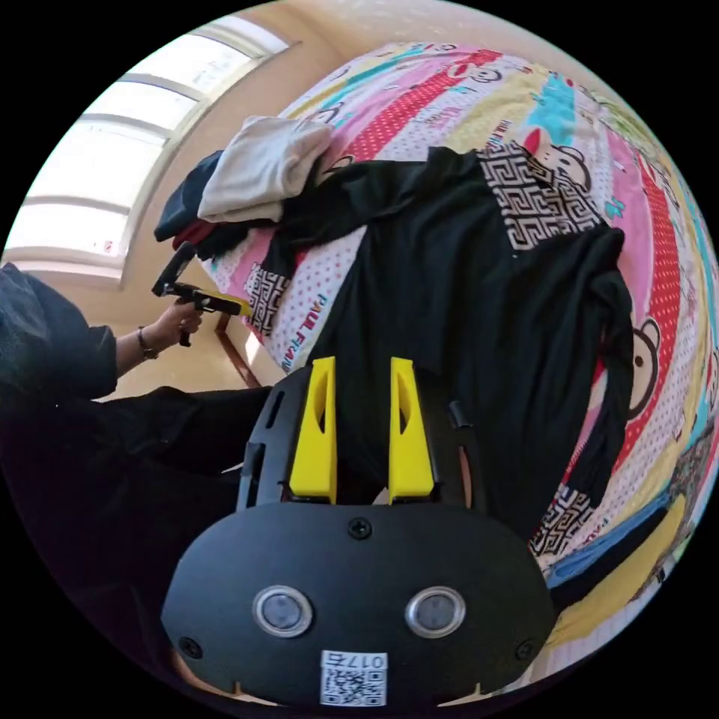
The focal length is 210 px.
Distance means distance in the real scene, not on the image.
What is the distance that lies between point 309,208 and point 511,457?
1.523 ft

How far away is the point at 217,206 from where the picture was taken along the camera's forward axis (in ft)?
0.88

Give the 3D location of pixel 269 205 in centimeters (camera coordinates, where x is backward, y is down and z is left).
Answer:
(-31.8, -31.6, 17.1)

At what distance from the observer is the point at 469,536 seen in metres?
0.04

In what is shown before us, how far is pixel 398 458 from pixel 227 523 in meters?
0.06

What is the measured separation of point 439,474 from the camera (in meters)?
0.06

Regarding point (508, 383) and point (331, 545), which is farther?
point (508, 383)

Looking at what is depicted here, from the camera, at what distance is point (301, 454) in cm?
6.9

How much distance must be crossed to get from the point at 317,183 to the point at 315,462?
437mm

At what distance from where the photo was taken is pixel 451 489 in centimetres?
5.8

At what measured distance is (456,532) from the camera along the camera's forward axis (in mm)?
42

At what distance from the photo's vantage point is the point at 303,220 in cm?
30.2

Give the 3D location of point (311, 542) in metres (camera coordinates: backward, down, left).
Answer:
(-0.041, 0.044, 0.011)

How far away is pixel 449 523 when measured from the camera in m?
0.04

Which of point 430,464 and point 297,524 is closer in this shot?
point 297,524

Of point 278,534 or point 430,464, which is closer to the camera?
point 278,534

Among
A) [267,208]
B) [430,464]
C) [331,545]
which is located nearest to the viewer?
[331,545]

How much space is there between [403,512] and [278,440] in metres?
0.05

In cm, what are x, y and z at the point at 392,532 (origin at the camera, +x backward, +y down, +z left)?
(-4.4, 4.2, -0.9)

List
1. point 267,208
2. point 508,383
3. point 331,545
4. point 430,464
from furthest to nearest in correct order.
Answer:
point 267,208
point 508,383
point 430,464
point 331,545

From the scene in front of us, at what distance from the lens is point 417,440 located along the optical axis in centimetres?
7.4

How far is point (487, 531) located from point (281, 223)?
0.47 metres

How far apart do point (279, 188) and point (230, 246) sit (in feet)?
0.75
